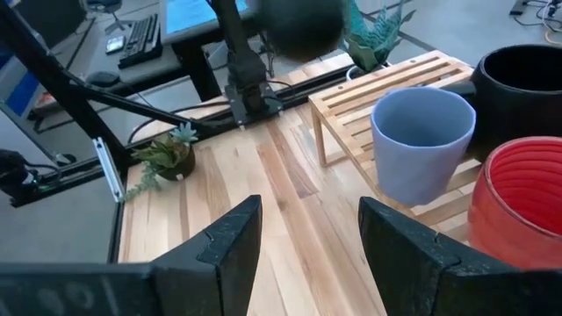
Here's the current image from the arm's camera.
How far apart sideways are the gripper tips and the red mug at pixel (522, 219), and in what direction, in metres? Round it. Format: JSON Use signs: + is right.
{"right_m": 0.14}

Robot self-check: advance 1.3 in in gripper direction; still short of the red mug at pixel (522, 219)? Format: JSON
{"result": true}

